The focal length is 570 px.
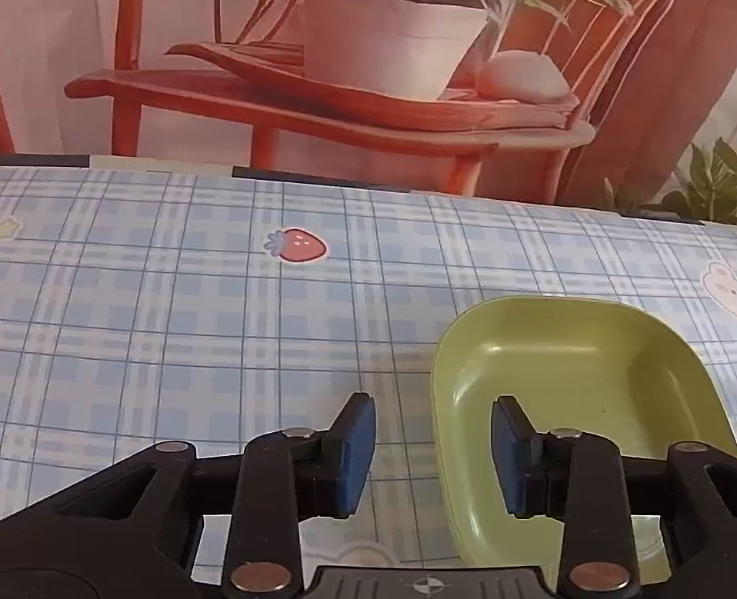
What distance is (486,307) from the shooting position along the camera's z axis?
25.0cm

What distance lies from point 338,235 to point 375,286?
3.9 centimetres

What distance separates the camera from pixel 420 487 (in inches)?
9.00

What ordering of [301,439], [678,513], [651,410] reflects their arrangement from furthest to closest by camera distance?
[651,410], [301,439], [678,513]

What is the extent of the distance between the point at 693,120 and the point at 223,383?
505 millimetres

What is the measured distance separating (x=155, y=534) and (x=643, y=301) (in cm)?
31.8

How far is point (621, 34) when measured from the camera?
0.414 metres

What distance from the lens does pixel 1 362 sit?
223 mm

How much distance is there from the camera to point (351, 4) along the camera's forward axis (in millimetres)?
378

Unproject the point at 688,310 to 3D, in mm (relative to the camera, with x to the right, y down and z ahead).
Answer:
(199, 9, 320)

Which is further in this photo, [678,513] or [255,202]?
[255,202]

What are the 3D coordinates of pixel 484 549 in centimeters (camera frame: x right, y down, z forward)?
(4.4, 10.0, 21.2)

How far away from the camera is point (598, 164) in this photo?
0.539 metres

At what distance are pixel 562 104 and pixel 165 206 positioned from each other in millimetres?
354

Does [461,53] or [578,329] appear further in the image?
[461,53]

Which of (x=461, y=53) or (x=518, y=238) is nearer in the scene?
(x=518, y=238)

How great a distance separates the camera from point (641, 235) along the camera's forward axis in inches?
14.33

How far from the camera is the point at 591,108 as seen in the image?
479 millimetres

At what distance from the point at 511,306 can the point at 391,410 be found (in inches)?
2.82

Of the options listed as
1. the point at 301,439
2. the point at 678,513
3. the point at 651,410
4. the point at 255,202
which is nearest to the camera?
the point at 678,513

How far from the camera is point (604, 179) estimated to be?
555mm

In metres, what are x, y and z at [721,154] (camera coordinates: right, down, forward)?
(0.382, -0.156, 0.527)

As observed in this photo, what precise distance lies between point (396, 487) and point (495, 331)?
0.084m
